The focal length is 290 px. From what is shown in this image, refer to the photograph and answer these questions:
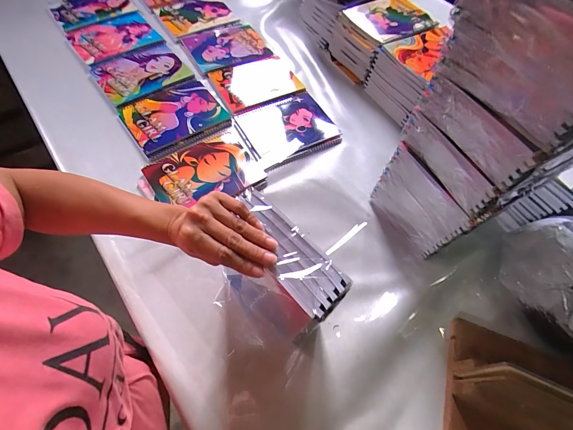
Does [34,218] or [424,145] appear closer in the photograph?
[34,218]

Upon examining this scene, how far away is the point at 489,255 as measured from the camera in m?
0.538

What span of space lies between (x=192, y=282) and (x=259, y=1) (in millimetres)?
860

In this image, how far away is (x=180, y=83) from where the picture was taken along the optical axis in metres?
0.668

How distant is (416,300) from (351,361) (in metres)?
0.149

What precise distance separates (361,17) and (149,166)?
0.577 metres

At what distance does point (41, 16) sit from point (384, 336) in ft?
3.601

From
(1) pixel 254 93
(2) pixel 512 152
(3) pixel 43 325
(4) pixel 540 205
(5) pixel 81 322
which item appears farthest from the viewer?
(1) pixel 254 93

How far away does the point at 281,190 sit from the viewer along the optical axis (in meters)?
0.576

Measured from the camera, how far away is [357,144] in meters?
0.649

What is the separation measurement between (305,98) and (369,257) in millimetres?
393

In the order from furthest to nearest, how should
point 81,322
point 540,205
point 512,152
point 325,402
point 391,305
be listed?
point 540,205 > point 391,305 > point 325,402 > point 512,152 > point 81,322

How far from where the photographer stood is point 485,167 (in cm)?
34.0

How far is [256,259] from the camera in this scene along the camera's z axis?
292 millimetres

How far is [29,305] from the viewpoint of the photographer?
0.674ft

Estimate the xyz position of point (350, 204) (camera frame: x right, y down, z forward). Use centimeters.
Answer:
(12.6, -2.1, 57.2)

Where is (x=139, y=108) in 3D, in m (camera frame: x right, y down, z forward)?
(-0.318, -0.230, 0.633)

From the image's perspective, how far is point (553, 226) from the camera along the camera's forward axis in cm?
46.0

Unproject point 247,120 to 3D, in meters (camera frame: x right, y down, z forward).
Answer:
(-0.086, -0.206, 0.642)

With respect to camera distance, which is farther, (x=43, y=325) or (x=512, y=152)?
(x=512, y=152)

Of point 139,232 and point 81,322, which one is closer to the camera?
point 81,322

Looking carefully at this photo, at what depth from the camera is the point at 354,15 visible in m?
0.685

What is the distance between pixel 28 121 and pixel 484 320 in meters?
1.512
